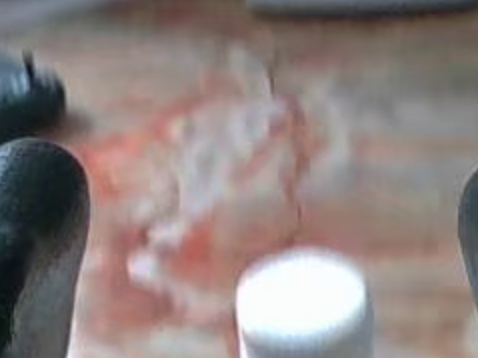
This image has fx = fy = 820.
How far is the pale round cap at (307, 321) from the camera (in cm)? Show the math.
True span ≈ 2.8 cm
Edges: (238, 331), (371, 313)
Span in pixels = sqrt((371 - 238)^2 + (331 - 313)^2) = 134 px
Depth = focal length * true span / span in pixels = 820 * 2.8 / 134 = 17.1 cm
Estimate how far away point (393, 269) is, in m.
0.40
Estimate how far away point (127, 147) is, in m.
0.57
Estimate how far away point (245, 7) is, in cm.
84.1
